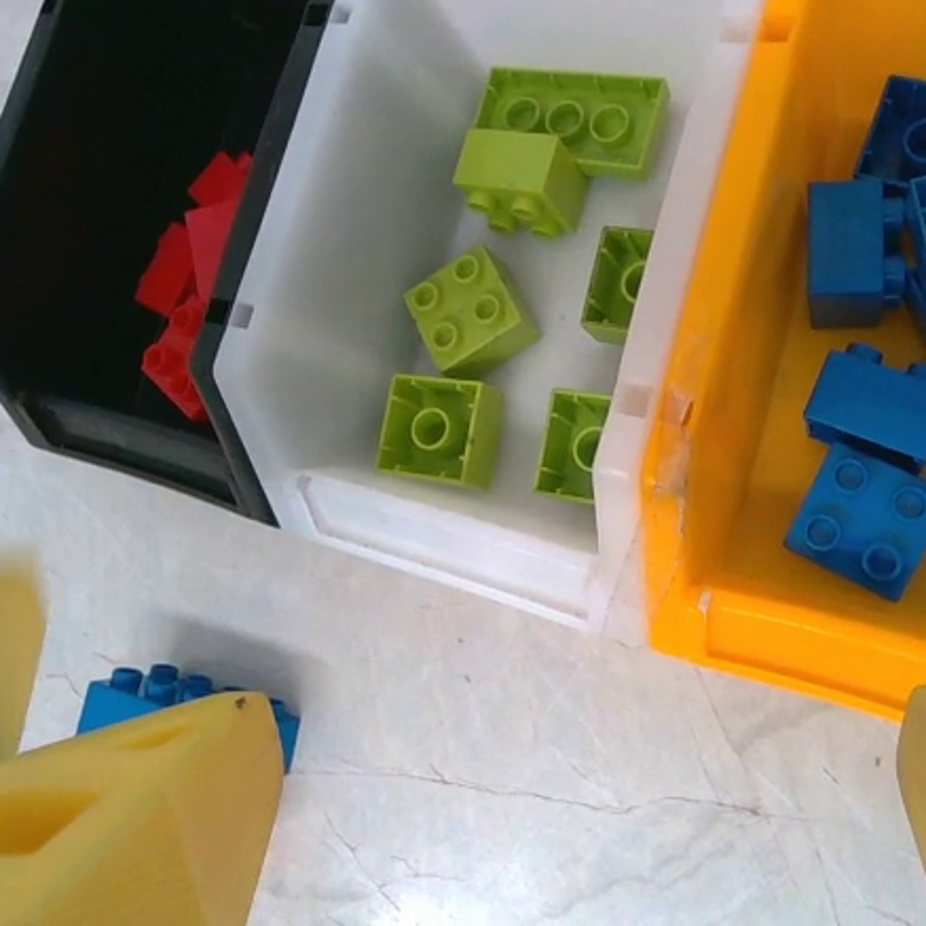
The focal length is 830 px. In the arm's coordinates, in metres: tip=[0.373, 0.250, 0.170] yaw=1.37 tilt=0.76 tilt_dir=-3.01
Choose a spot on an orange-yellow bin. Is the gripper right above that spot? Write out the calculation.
Orange-yellow bin: at (743, 440)
Going straight down, the gripper lands at: (734, 679)
Error right in the image ≈ 0.005 m
Error up in the image ≈ 0.060 m
Image right, in the arm's axes = (cos(yaw), sin(yaw)) = (cos(1.37), sin(1.37)) = (0.199, 0.980)
Image up, in the arm's axes = (-sin(yaw), cos(yaw)) = (-0.980, 0.199)
Move = error right * image right + error up * image up = 0.005 * (0.199, 0.980) + 0.060 * (-0.980, 0.199) = (-0.058, 0.017) m
Target = tip + move = (0.373, 0.250) + (-0.058, 0.017) = (0.315, 0.267) m
Length of the move = sqrt((-0.058)^2 + 0.017^2) = 0.060 m
Lined up (within 0.02 m)? 0.060 >= 0.02, so no
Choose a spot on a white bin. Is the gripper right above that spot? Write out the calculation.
White bin: at (352, 229)
Going straight down, the gripper lands at: (734, 679)
Error right in the image ≈ -0.101 m
Error up in the image ≈ 0.127 m
Image right, in the arm's axes = (cos(yaw), sin(yaw)) = (cos(1.37), sin(1.37)) = (0.199, 0.980)
Image up, in the arm's axes = (-sin(yaw), cos(yaw)) = (-0.980, 0.199)
Move = error right * image right + error up * image up = -0.101 * (0.199, 0.980) + 0.127 * (-0.980, 0.199) = (-0.145, -0.074) m
Target = tip + move = (0.373, 0.250) + (-0.145, -0.074) = (0.228, 0.176) m
Length of the move = sqrt((-0.145)^2 + (-0.074)^2) = 0.163 m
Lined up (within 0.02 m)? 0.163 >= 0.02, so no
